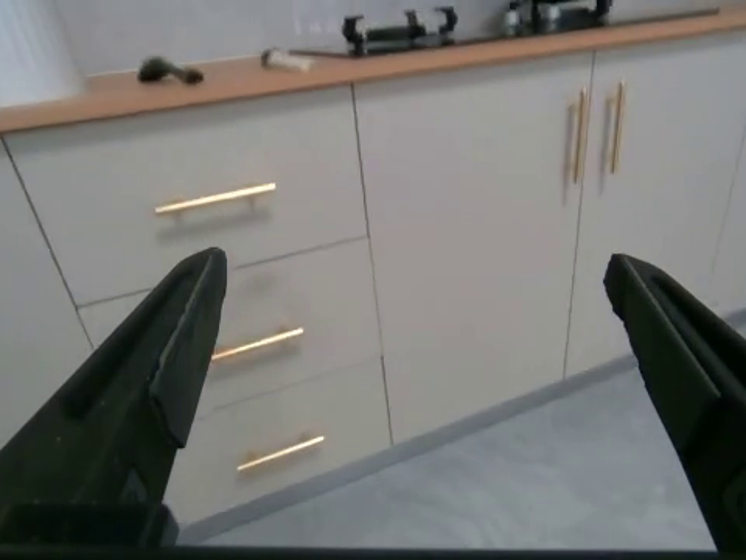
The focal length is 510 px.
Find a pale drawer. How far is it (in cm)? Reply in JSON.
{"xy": [108, 170], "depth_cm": 61.2}
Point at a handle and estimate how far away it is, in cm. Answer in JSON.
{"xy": [258, 189], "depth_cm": 68.1}
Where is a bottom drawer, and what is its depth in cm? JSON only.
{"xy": [289, 434], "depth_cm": 92.2}
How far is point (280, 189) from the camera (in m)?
0.715
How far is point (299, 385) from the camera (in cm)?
88.2
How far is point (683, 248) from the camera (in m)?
1.178
